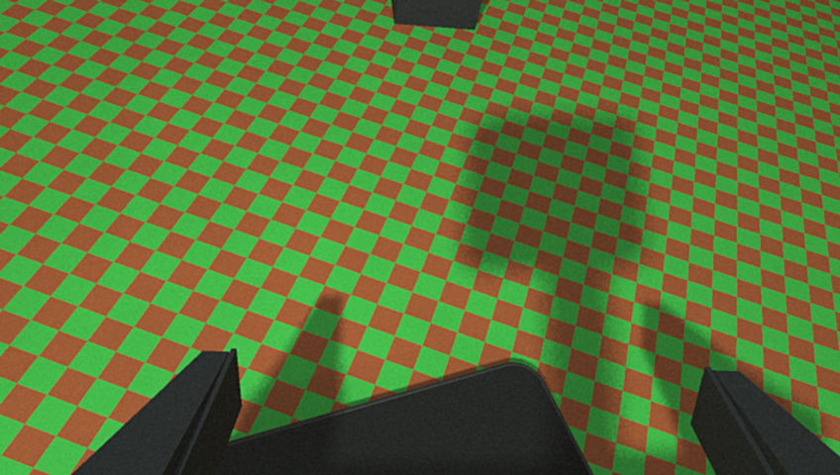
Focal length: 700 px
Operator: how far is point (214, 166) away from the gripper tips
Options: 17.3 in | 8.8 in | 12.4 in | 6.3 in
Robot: 6.3 in
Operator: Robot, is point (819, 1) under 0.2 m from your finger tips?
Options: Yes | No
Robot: No
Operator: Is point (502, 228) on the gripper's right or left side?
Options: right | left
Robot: right
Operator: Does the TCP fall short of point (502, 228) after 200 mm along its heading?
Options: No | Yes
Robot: No
